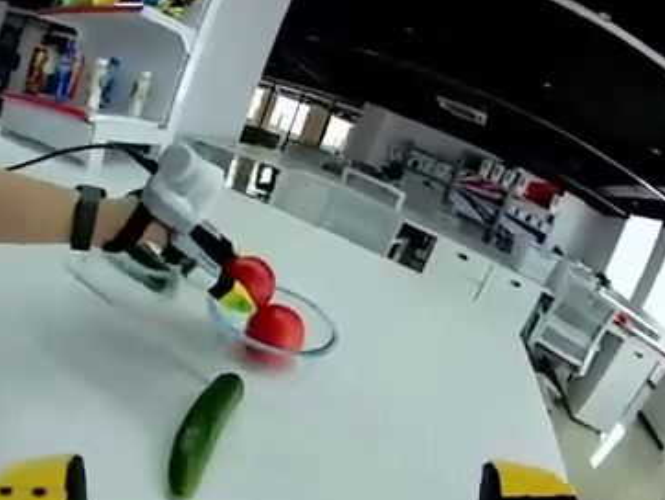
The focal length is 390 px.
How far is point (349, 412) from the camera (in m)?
0.438
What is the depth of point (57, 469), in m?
0.083
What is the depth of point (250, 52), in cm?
314.8
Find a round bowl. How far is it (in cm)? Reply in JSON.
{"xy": [316, 322], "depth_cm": 50.7}
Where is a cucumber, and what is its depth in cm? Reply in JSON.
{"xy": [206, 420], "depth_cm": 31.8}
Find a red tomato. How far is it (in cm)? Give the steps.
Pixel: (250, 272)
Endpoints: (239, 258), (271, 295)
Size in pixels = sqrt((271 - 239)^2 + (295 - 258)^2) = 49 px
Real size: about 5.8 cm
Depth = focal length * real size / size in pixels = 390 * 5.8 / 49 = 46.2 cm
